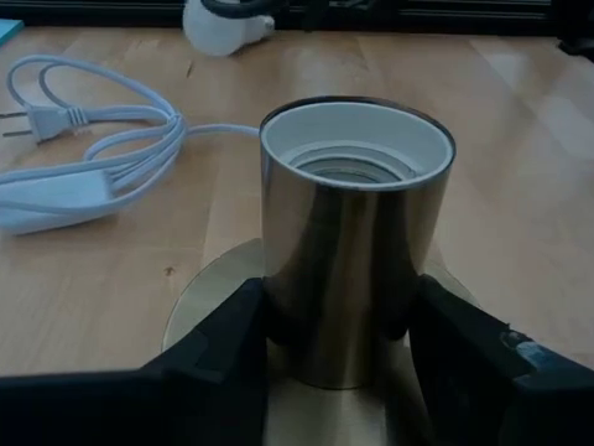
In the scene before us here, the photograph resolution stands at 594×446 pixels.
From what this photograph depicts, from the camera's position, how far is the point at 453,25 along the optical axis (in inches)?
18.15

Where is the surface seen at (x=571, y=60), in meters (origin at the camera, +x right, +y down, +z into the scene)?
(0.294, -0.174, 0.422)

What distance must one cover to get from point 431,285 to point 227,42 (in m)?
0.370

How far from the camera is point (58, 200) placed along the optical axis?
0.220 metres

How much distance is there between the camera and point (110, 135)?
0.293 m

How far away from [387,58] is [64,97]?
30.3 centimetres

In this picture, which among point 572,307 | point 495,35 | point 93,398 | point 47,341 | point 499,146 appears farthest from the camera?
point 495,35

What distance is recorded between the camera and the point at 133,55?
39.4 cm

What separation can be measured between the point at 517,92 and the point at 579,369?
37.4cm

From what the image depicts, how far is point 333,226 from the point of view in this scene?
0.073 meters

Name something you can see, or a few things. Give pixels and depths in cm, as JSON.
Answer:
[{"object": "socket", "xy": [355, 236], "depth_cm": 7.3}]

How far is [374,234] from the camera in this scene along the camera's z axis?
0.241ft

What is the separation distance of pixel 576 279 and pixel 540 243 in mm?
27

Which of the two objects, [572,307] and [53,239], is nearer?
[572,307]

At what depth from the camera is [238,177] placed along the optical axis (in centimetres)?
26.1

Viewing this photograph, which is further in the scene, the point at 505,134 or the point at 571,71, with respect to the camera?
the point at 571,71

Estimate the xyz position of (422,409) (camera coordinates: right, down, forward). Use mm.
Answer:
(30, 44, 94)

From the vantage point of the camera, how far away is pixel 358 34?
1.501ft
